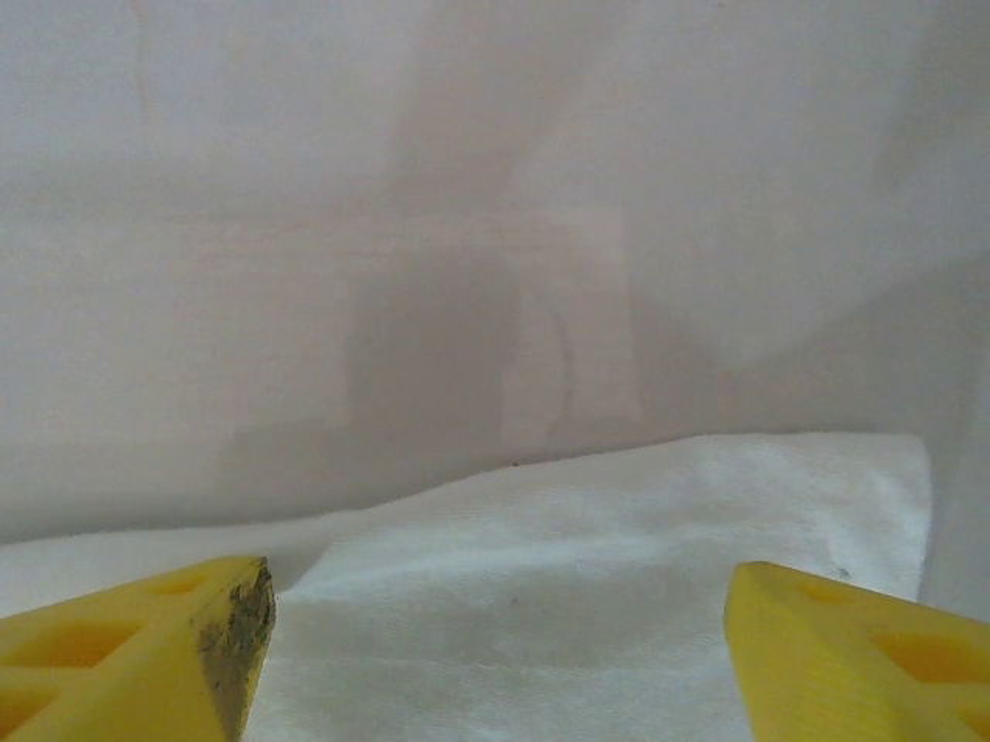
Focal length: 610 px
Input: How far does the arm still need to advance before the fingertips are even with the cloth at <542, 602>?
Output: 1.4 cm
